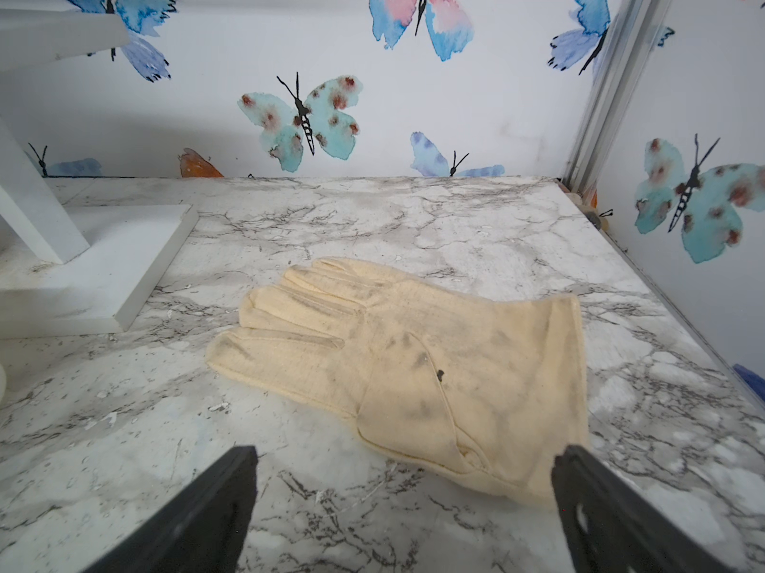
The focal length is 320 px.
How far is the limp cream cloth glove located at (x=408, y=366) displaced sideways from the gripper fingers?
Estimate: 6 mm to the right.
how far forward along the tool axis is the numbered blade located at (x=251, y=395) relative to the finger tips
I can't see the numbered blade here.
